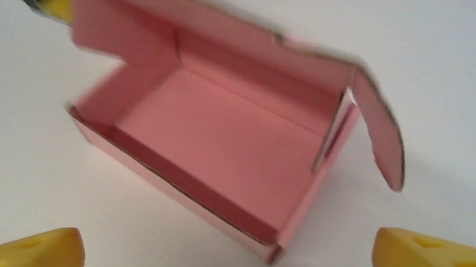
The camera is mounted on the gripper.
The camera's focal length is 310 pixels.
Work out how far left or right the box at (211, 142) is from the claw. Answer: 1.4cm to the left.
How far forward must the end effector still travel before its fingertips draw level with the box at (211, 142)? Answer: Around 12.9cm.
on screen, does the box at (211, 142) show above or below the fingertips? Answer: Above.
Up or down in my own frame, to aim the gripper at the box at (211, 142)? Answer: Down.
